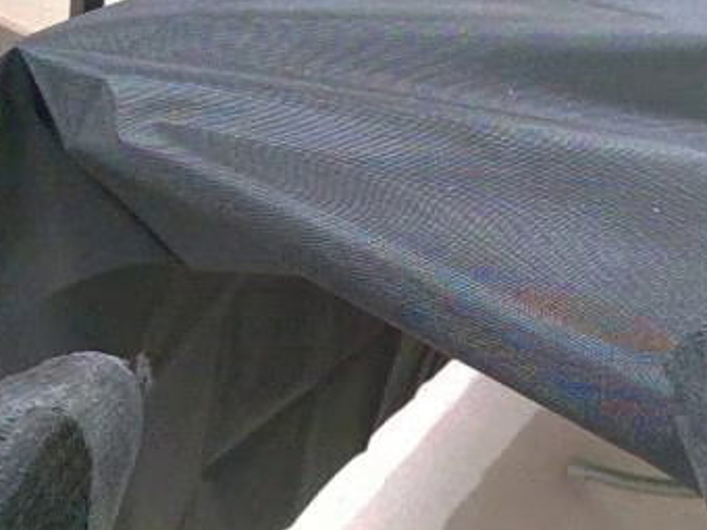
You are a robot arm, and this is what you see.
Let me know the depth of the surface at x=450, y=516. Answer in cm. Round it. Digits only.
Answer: 90
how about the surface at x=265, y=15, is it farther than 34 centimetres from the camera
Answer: no
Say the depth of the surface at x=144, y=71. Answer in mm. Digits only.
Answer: 197
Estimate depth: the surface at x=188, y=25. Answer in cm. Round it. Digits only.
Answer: 21
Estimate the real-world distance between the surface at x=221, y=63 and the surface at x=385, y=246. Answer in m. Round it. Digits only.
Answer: 0.07
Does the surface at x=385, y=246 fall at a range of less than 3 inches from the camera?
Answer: no
